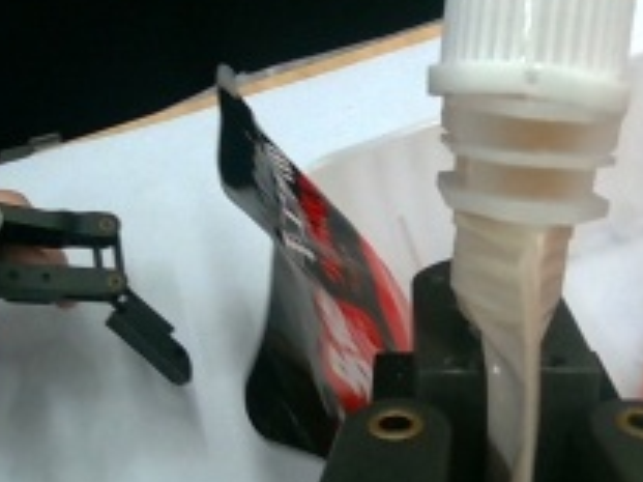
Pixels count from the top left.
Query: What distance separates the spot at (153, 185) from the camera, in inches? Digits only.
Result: 15.5
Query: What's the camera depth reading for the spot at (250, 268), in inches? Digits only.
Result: 13.3
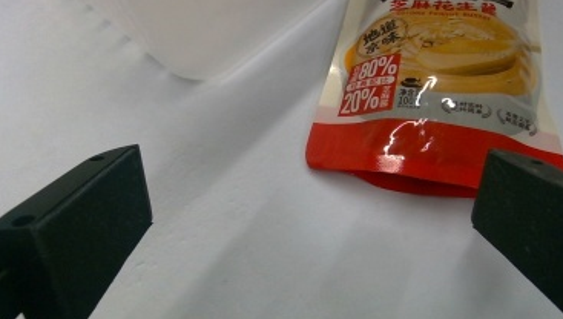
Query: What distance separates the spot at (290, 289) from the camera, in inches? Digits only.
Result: 4.6
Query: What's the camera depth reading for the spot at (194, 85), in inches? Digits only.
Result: 6.9
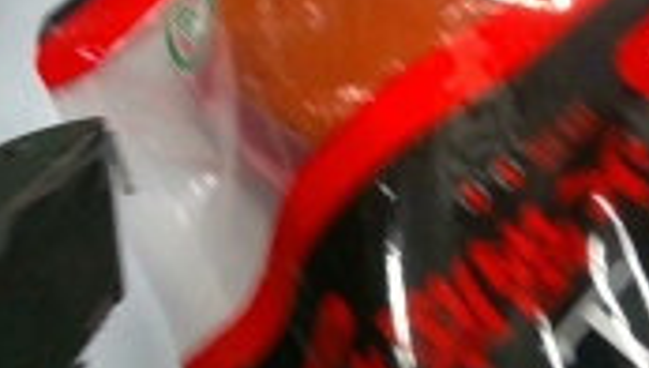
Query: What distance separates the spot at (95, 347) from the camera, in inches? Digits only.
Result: 5.8
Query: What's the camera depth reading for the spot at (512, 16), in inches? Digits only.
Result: 3.8
